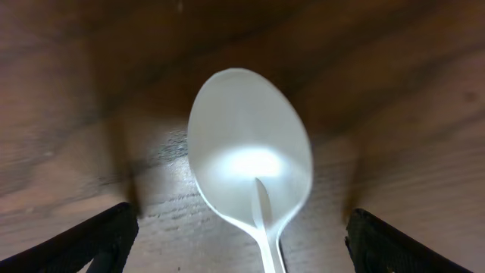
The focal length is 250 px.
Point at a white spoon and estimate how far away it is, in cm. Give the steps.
Pixel: (251, 164)
Opposite edges: (210, 206), (303, 126)
Span in pixels = √((303 − 210)² + (206 − 126)²) = 123 px
True span ≈ 4.4 cm
Depth = focal length × true span ÷ span in pixels = 250 × 4.4 ÷ 123 = 8.9 cm
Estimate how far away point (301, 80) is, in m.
0.075
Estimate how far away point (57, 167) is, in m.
0.089
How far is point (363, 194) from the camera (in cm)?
9.5
